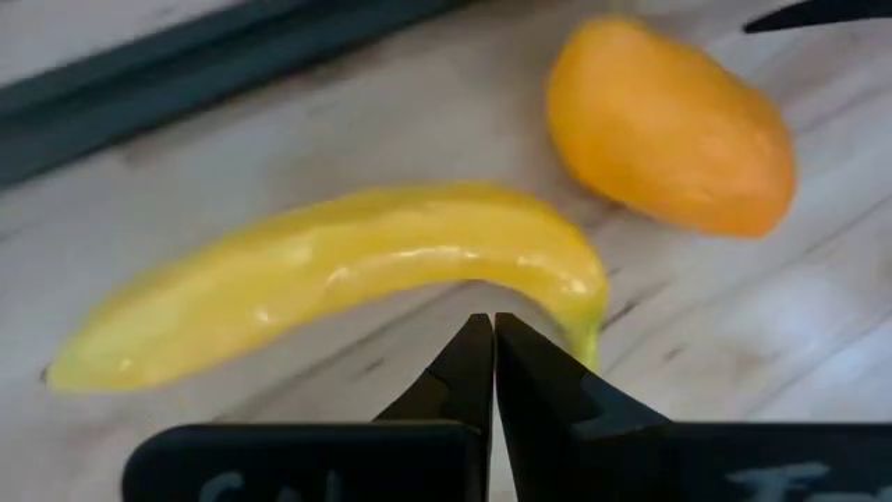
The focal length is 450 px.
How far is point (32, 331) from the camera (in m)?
0.142
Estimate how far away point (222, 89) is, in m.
0.140
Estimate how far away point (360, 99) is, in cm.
16.3
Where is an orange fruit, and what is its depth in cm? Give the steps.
Position in the image: (671, 134)
Edges: (551, 77), (794, 186)
Span in pixels = √((794 − 551)² + (186 − 77)²) = 266 px
Actual span ≈ 9.3 cm
Distance from the camera = focal length × actual span ÷ span in pixels = 450 × 9.3 ÷ 266 = 15.7 cm
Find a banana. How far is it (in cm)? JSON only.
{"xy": [382, 241], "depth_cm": 12.8}
